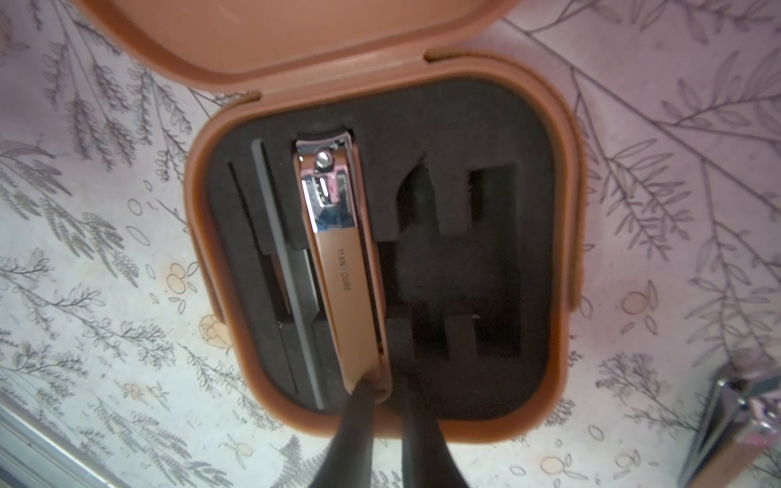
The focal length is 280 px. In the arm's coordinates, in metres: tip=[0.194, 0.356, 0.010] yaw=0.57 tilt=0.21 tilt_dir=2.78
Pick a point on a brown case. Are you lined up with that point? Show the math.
Brown case: at (321, 53)
Where the gripper would land: (388, 391)
Offset right in the image ~ -0.017 m
Offset up in the image ~ 0.096 m
Image right, in the arm's axes = (cos(yaw), sin(yaw)) = (cos(0.57), sin(0.57)) = (0.842, 0.540)
Image up, in the arm's axes = (-sin(yaw), cos(yaw)) = (-0.540, 0.842)
Move = offset right * image right + offset up * image up = -0.017 * (0.842, 0.540) + 0.096 * (-0.540, 0.842) = (-0.066, 0.072) m
New position = tip + move = (0.194, 0.356) + (-0.066, 0.072) = (0.128, 0.428) m
Distance to move = sqrt((-0.066)**2 + 0.072**2) = 0.098 m
Lined up (within 0.02 m)? 0.098 >= 0.02, so no
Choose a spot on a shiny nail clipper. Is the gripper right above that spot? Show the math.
Shiny nail clipper: at (326, 161)
Where the gripper would land: (388, 391)
Offset right in the image ~ -0.017 m
Offset up in the image ~ 0.073 m
Image right, in the arm's axes = (cos(yaw), sin(yaw)) = (cos(0.57), sin(0.57)) = (0.842, 0.540)
Image up, in the arm's axes = (-sin(yaw), cos(yaw)) = (-0.540, 0.842)
Move = offset right * image right + offset up * image up = -0.017 * (0.842, 0.540) + 0.073 * (-0.540, 0.842) = (-0.054, 0.052) m
New position = tip + move = (0.194, 0.356) + (-0.054, 0.052) = (0.140, 0.408) m
Distance to move = sqrt((-0.054)**2 + 0.052**2) = 0.075 m
Lined up (within 0.02 m)? 0.075 >= 0.02, so no
